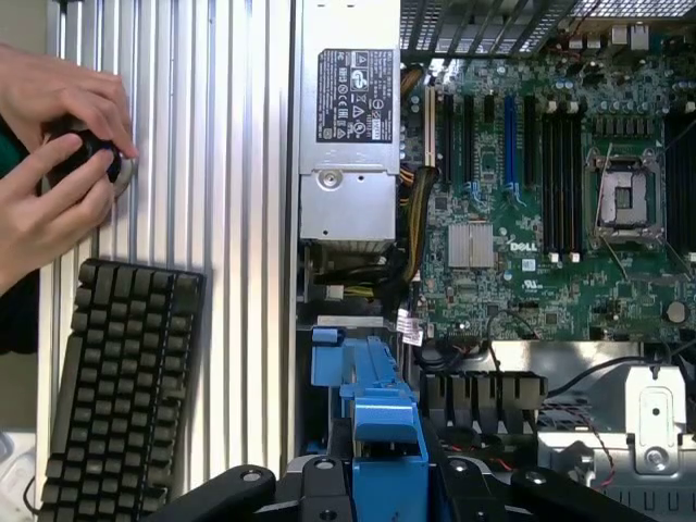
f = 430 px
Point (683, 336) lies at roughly 411 millimeters from the camera.
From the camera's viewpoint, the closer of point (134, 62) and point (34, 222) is point (34, 222).
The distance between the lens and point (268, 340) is 442 millimeters.
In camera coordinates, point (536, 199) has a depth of 419 millimeters.
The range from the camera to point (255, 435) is 441 millimeters.
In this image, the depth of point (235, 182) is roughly 449 millimeters.
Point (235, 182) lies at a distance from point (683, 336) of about 472 millimeters.
